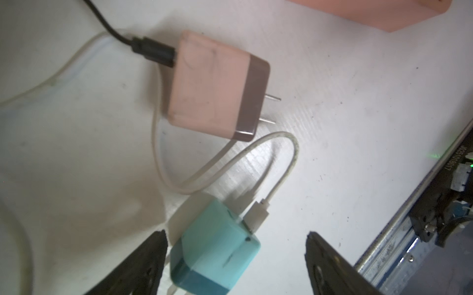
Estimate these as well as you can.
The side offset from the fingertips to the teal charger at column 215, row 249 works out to 1.2 centimetres left.
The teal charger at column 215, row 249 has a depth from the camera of 9.8 centimetres.
